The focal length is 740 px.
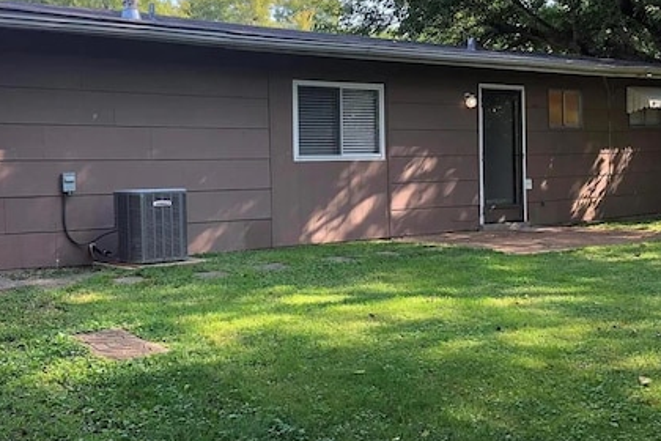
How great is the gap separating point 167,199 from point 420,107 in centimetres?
395

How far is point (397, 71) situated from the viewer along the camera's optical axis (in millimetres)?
9070

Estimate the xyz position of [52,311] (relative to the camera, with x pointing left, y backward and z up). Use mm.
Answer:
(1758, -4612, -575)

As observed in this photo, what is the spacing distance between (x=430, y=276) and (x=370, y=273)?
19.3 inches

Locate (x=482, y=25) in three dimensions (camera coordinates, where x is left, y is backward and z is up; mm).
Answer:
(-3481, -17340, 4482)

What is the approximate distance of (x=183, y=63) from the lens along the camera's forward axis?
7.34 metres

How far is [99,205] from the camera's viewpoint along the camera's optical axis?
22.6 feet

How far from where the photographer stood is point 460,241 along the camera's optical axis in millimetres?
8592

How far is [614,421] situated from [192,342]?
79.6 inches

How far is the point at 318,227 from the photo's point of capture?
28.1 feet

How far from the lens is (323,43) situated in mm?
7936

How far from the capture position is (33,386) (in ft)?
10.2

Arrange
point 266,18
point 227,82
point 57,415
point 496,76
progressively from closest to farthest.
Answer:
point 57,415
point 227,82
point 496,76
point 266,18

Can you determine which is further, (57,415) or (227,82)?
(227,82)

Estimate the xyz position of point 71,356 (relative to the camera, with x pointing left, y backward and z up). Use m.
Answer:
(1.26, -3.55, -0.66)

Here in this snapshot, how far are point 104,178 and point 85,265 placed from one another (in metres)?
0.84

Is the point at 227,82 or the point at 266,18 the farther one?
the point at 266,18

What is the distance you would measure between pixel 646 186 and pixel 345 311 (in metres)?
9.06

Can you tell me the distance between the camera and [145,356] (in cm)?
359

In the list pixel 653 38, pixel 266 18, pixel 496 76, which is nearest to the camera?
pixel 496 76

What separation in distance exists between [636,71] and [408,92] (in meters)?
3.89

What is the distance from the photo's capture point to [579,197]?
36.9ft

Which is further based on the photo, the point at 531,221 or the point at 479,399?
the point at 531,221
